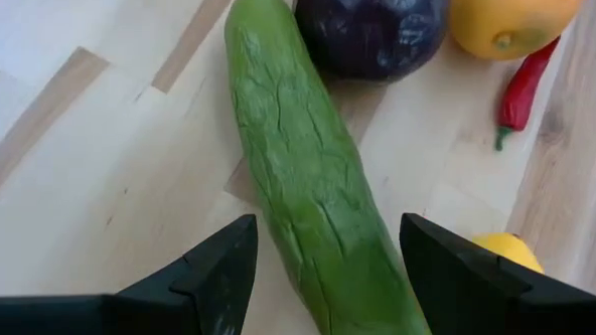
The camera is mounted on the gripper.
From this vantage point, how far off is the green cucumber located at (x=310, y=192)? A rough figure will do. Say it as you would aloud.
Twelve centimetres

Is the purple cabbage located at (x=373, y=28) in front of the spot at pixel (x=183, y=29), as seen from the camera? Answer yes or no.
Yes

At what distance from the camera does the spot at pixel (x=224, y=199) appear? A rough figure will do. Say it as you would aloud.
Fourteen centimetres

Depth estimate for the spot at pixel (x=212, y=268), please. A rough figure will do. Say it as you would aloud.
Seven centimetres

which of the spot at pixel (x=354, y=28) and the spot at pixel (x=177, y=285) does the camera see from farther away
The spot at pixel (x=354, y=28)

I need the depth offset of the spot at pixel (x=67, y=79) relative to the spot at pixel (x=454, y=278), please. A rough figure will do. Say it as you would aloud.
Seven centimetres

